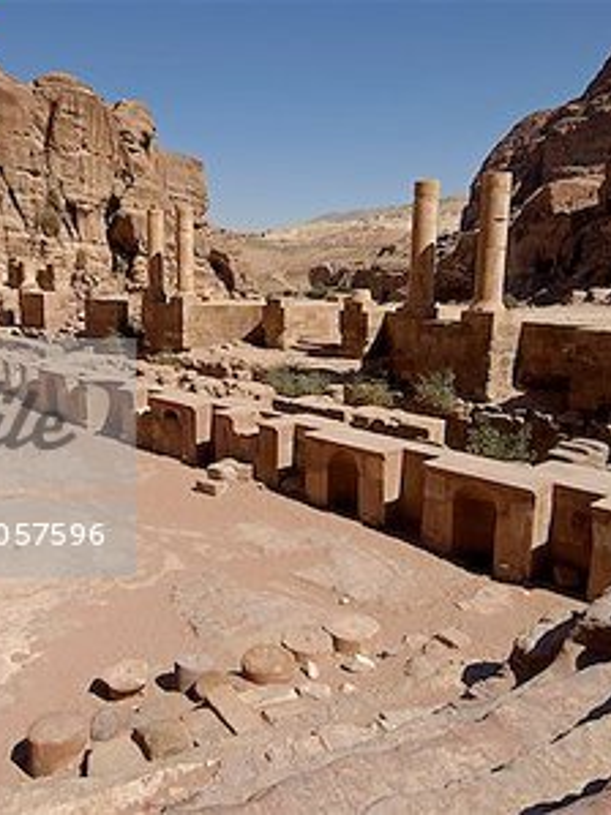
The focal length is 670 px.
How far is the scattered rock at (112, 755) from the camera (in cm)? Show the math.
Edge pixels: (85, 772), (144, 756)
Physical size ≈ 36.1 cm
Size in pixels = sqrt((144 - 85)^2 + (772 - 756)^2) = 61 px
Distance from the camera = focal length * physical size / size in pixels = 670 * 36.1 / 61 = 396.5 cm
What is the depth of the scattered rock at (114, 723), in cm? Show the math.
Edge pixels: (91, 723), (132, 723)
Physical size ≈ 26.7 cm
Size in pixels = 132 - 91 = 41 px
Distance from the camera = focal length * physical size / size in pixels = 670 * 26.7 / 41 = 436.3 cm
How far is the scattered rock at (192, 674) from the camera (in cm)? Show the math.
Edge pixels: (175, 687), (208, 656)
Physical size ≈ 32.8 cm
Size in pixels = sqrt((208 - 175)^2 + (687 - 656)^2) = 45 px
Distance from the camera = focal length * physical size / size in pixels = 670 * 32.8 / 45 = 488.4 cm
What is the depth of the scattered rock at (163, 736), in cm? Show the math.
Edge pixels: (139, 746), (190, 729)
Physical size ≈ 32.3 cm
Size in pixels = sqrt((190 - 139)^2 + (746 - 729)^2) = 54 px
Distance from the camera = focal length * physical size / size in pixels = 670 * 32.3 / 54 = 400.8 cm
